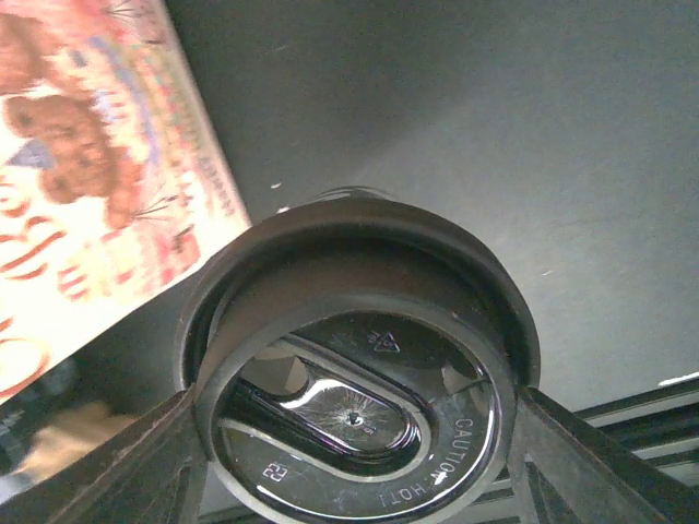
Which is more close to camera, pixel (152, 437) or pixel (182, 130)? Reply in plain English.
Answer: Pixel (152, 437) is closer.
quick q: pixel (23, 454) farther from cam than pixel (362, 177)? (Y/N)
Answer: Y.
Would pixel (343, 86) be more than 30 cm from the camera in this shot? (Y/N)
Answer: N.
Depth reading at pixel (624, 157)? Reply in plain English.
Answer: About 22.6 cm from the camera.
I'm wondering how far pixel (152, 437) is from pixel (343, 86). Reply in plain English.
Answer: It comes to 22.8 cm.
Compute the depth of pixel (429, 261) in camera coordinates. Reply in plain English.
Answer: Around 9.1 cm.
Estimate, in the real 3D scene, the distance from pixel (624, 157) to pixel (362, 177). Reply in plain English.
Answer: It's about 14.5 cm.
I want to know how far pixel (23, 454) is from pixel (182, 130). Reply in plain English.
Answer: Roughly 32.9 cm.
